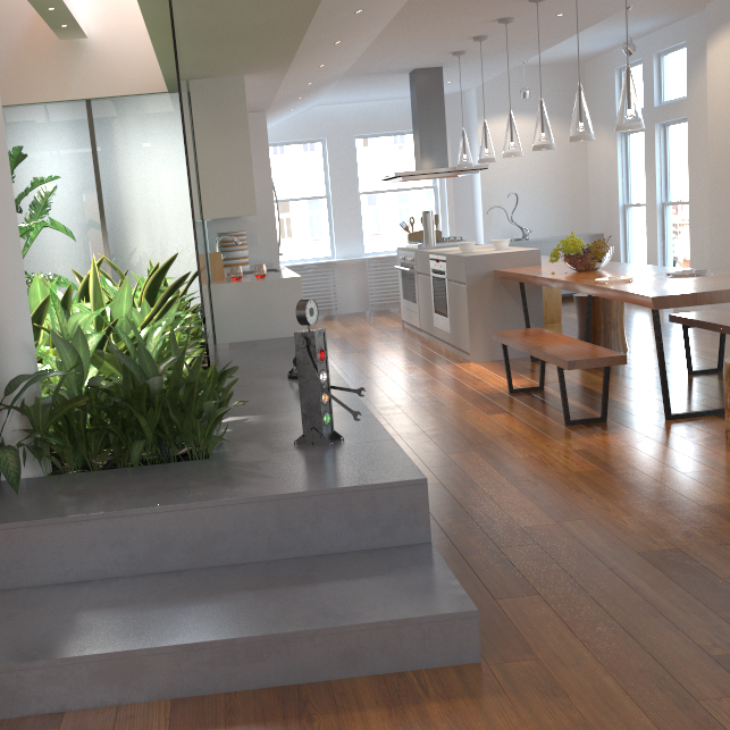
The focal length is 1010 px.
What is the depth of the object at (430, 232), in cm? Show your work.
Opposite edges: (429, 210), (430, 249)
Real size ≈ 36.8 cm
Size in the image = √((430 - 429)² + (249 - 210)²) = 39 px
Depth = focal length × real size / size in the image = 1010 × 36.8 / 39 = 953.0 cm
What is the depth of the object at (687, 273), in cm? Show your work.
Opposite edges: (666, 274), (707, 271)
Real size ≈ 24.0 cm
Size in the image = √((707 - 666)² + (274 - 271)²) = 41 px
Depth = focal length × real size / size in the image = 1010 × 24.0 / 41 = 591.2 cm
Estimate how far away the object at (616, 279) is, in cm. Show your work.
Opposite edges: (594, 279), (633, 278)
Real size ≈ 22.5 cm
Size in the image = √((633 - 594)² + (279 - 278)²) = 39 px
Depth = focal length × real size / size in the image = 1010 × 22.5 / 39 = 582.7 cm
